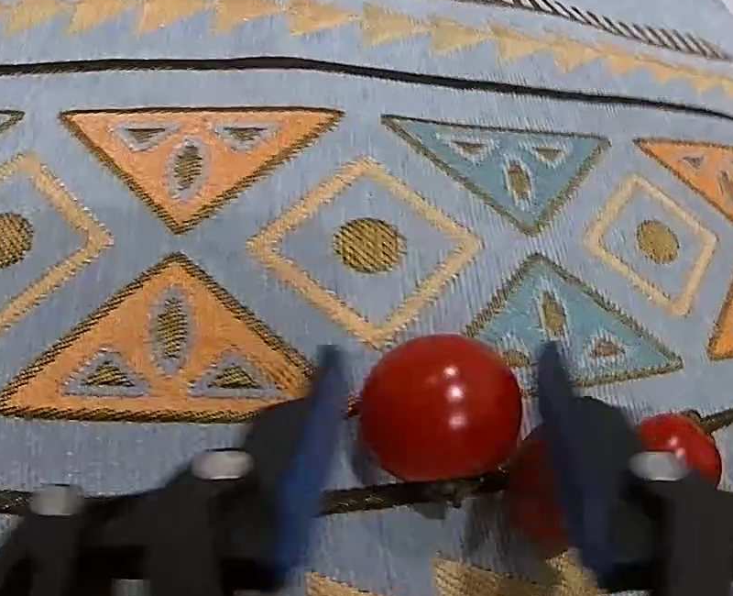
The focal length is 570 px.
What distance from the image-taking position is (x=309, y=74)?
0.171m

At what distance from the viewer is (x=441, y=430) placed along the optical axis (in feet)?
0.343

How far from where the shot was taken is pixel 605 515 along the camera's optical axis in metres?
0.071

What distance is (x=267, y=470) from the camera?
0.081 metres

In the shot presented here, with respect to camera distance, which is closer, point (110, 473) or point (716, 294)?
point (110, 473)

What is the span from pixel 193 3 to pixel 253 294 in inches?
4.53

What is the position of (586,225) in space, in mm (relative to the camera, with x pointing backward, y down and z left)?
(-170, -22, -70)

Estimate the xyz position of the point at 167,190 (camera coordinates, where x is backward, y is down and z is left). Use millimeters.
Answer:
(-143, -27, 54)

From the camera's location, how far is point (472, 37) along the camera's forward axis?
20.1 centimetres

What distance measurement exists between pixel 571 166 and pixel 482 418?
0.111 metres

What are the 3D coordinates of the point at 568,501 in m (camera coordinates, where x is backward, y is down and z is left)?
(-0.080, 0.032, -0.030)

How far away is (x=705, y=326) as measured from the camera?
0.162 metres

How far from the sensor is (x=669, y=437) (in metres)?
0.117

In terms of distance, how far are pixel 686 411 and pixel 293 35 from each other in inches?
6.90

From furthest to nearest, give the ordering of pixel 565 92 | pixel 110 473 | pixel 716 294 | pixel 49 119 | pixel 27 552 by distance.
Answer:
pixel 565 92, pixel 716 294, pixel 49 119, pixel 110 473, pixel 27 552

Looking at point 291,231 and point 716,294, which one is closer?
point 291,231

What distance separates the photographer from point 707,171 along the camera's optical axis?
0.196 meters

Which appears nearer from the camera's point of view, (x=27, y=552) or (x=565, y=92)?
(x=27, y=552)

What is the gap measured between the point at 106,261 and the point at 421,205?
0.087 m

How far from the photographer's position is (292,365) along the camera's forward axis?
0.429 ft

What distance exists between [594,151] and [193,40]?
5.71 inches

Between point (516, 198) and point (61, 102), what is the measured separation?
14.5cm

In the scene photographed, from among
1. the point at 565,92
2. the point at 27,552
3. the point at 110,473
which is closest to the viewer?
the point at 27,552
